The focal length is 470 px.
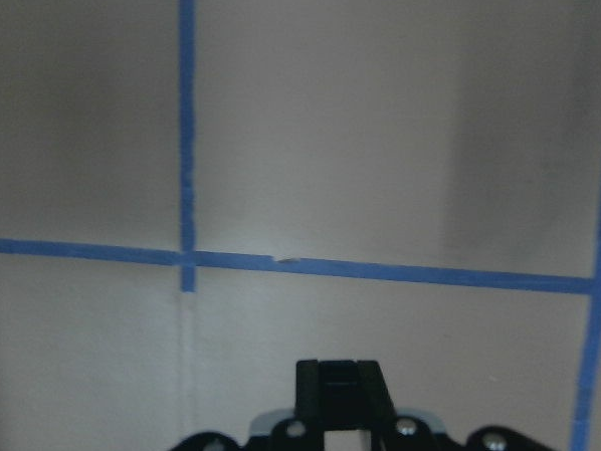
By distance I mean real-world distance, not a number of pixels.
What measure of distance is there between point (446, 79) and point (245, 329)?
0.635ft

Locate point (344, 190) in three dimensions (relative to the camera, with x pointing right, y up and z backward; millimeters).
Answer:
(26, 21, -278)

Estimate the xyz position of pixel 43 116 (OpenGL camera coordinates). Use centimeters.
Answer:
(-16.2, 6.9, -29.4)

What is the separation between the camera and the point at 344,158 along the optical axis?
0.275 m

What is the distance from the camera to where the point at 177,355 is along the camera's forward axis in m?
0.309

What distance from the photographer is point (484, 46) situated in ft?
0.839

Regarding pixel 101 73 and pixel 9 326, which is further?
pixel 9 326

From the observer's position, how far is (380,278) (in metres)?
0.284

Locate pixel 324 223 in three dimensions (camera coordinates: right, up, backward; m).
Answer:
(0.014, 0.001, -0.283)

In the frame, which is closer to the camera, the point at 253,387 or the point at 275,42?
the point at 275,42

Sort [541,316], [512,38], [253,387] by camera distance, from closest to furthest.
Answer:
[512,38] < [541,316] < [253,387]

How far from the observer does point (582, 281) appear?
270 millimetres

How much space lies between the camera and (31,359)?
324 millimetres

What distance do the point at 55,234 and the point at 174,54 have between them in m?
0.140

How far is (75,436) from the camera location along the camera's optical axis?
12.99 inches

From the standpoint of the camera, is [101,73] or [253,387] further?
[253,387]

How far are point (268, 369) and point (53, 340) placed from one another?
149 mm

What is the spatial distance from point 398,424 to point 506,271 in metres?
0.189

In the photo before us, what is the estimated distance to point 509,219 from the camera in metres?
0.269

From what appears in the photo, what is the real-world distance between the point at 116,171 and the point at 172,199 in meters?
0.040

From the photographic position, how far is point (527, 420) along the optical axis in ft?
0.942

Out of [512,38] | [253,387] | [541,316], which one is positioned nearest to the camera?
[512,38]

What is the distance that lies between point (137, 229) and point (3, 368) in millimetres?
146
